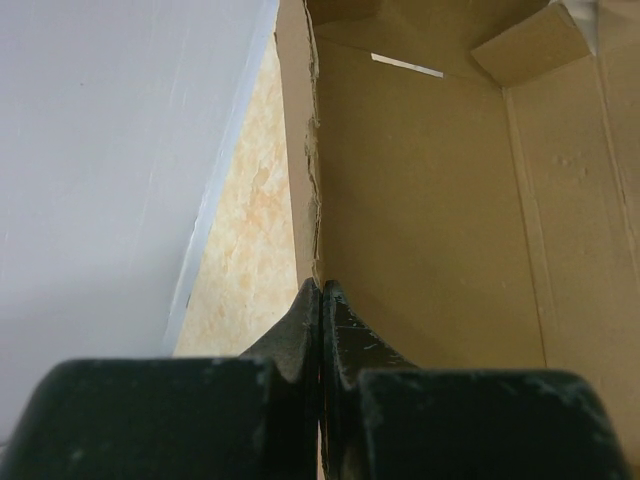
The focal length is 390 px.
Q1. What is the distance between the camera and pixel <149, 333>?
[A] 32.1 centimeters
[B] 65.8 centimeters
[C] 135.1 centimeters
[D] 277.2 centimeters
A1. [B]

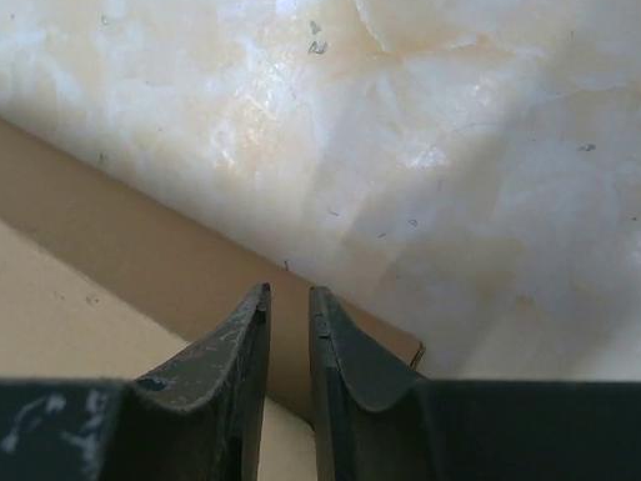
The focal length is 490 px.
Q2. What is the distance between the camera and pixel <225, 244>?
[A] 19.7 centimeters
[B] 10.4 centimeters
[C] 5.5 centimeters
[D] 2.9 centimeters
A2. [A]

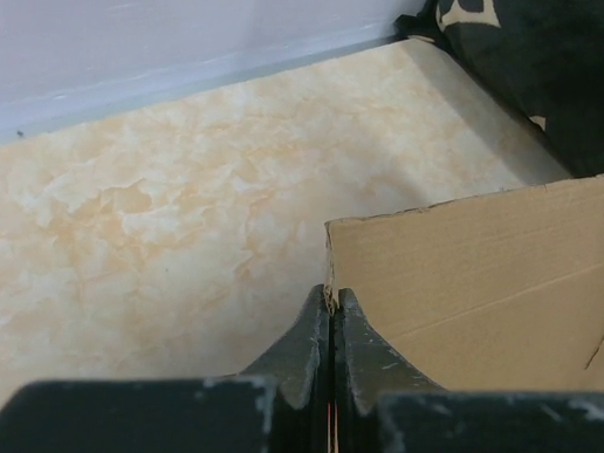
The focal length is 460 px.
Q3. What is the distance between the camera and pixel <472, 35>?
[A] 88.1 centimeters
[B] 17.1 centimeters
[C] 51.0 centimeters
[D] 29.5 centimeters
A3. [C]

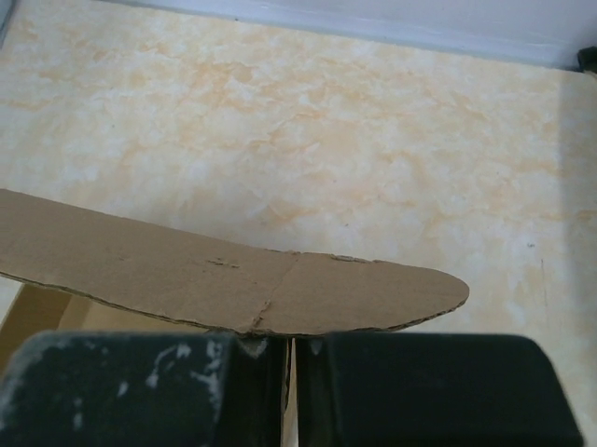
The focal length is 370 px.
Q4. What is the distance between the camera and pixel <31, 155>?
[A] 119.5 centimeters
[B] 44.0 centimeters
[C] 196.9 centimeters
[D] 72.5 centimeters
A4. [B]

